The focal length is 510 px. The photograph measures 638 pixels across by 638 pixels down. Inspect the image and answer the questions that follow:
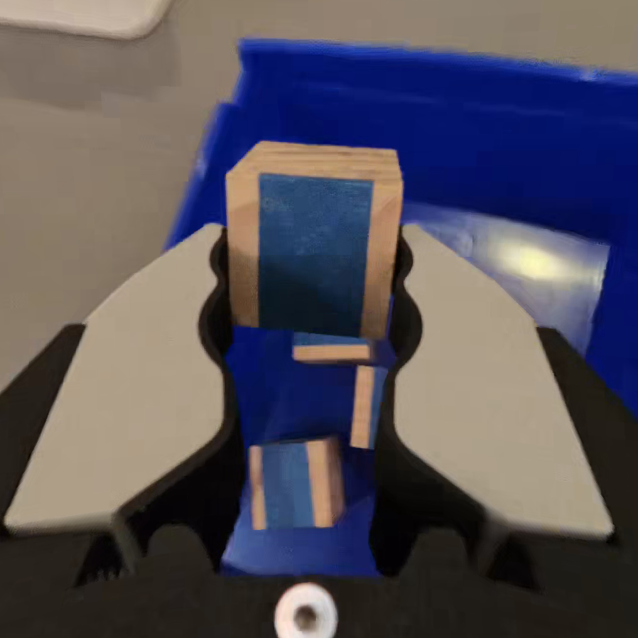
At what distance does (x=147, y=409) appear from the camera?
7.7 centimetres

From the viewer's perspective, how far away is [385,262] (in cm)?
11.5

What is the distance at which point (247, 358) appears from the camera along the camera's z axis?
11.93 inches

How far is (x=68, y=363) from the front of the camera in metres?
0.08

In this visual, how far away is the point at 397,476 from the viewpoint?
0.07m

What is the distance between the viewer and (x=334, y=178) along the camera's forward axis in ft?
0.35

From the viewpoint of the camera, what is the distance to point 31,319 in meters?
0.35

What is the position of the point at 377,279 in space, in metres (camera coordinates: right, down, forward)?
(0.014, -0.010, 0.117)

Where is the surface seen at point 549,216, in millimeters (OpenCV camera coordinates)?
(128, -58, 277)

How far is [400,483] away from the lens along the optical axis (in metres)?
0.07

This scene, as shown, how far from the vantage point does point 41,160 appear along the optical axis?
0.38 metres

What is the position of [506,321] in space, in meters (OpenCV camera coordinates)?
(0.035, 0.000, 0.095)

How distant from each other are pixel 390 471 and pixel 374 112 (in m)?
0.22
